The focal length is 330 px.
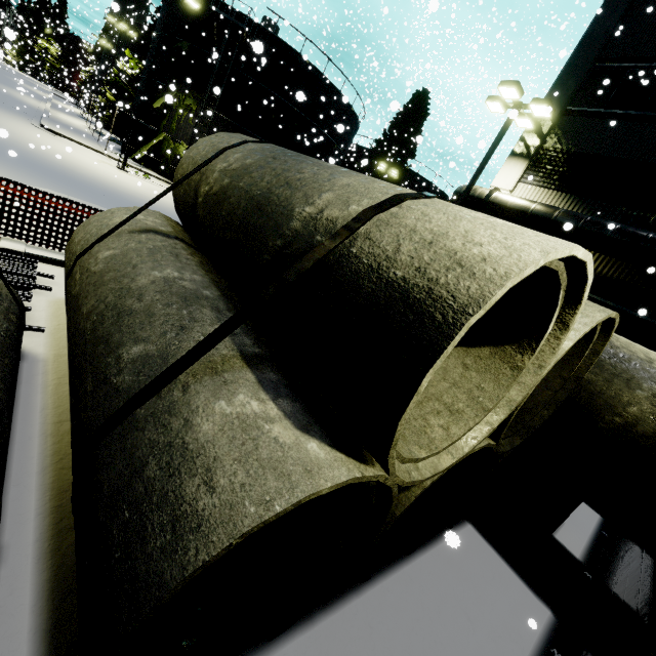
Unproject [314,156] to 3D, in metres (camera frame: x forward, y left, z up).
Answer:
(27.69, 1.17, 14.49)

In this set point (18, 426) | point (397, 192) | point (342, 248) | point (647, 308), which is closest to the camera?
point (342, 248)

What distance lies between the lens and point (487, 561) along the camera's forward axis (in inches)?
188

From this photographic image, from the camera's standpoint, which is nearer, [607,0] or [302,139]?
[607,0]

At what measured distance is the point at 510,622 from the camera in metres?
4.01

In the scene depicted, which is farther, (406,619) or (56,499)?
(406,619)

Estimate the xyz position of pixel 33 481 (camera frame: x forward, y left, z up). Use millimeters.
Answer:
(2883, 2590, -1347)

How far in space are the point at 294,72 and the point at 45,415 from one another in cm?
2796

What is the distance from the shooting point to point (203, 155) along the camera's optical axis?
4773 millimetres

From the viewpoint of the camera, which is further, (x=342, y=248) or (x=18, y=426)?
(x=18, y=426)

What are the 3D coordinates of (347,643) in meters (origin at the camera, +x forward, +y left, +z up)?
(2.94, -0.18, -2.82)

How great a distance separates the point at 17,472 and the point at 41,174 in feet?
43.1

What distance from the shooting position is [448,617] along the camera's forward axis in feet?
12.0

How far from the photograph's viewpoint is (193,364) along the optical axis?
2.19 m

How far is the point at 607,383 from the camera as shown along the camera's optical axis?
4520mm

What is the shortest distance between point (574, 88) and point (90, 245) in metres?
16.9

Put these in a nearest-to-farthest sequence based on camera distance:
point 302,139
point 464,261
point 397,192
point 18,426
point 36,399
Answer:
point 464,261 → point 397,192 → point 18,426 → point 36,399 → point 302,139

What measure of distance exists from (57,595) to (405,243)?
3.43m

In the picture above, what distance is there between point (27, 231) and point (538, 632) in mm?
10117

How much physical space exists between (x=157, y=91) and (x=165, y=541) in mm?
31836

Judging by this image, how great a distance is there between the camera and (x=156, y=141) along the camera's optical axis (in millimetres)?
24125

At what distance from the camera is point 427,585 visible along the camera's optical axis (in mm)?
3895

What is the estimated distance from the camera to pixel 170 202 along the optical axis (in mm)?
18844
